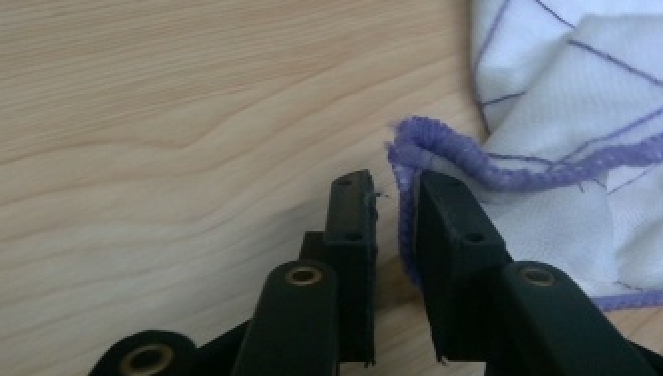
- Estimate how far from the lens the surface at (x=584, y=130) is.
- 0.132 meters
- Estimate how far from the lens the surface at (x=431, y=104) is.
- 0.147 meters
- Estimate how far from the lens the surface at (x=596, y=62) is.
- 0.147 meters
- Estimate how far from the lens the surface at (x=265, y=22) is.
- 0.161 meters
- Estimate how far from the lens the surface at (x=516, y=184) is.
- 0.115 meters
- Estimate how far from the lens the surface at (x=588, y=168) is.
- 0.121 meters
